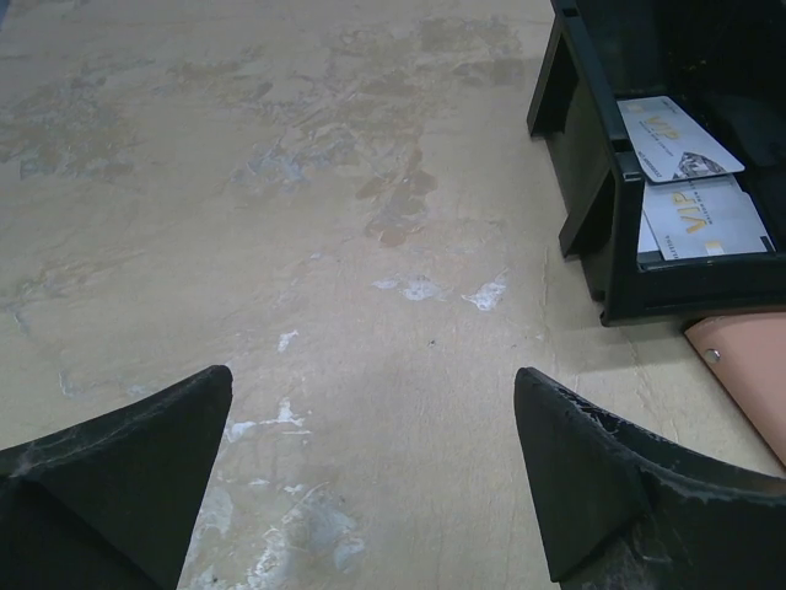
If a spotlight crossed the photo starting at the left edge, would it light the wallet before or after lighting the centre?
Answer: after
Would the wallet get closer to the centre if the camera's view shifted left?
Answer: no
